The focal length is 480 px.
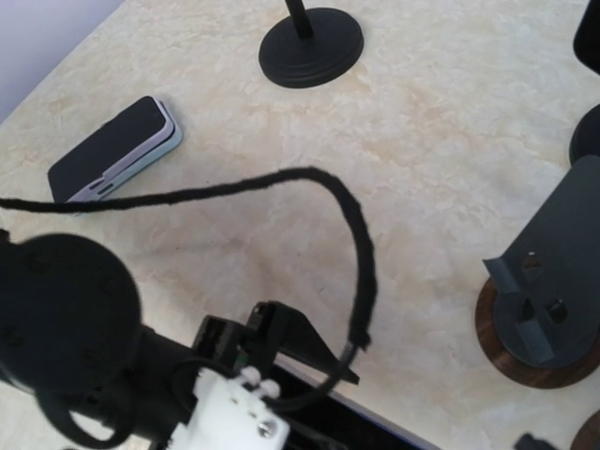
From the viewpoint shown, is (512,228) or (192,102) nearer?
(512,228)

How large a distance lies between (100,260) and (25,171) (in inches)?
18.72

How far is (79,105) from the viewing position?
58.0cm

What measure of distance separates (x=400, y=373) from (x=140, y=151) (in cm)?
32.4

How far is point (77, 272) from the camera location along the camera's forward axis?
6.31 inches

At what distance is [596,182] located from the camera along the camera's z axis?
19.9 centimetres

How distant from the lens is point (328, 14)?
0.488 metres

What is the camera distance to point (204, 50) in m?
0.551

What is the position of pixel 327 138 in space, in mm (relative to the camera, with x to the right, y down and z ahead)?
(29, -79, 429)

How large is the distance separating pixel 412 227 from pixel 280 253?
0.107m

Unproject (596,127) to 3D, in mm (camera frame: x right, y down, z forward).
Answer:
(241, -78, 341)

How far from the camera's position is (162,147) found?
474 mm

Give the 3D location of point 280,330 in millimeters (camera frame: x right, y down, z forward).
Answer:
(-8, 55, 249)

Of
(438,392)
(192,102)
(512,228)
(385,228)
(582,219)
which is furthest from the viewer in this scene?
(192,102)

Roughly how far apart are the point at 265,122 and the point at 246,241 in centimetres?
12.9

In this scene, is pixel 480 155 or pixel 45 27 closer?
pixel 480 155

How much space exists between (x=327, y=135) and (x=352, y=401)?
9.19 inches

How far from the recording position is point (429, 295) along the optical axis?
33.3 cm

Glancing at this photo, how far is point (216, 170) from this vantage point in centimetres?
45.0

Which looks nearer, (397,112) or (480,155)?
(480,155)

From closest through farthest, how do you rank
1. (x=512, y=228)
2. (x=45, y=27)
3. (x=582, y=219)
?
(x=582, y=219), (x=512, y=228), (x=45, y=27)

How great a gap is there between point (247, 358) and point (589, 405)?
0.714ft

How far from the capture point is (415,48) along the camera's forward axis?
452mm
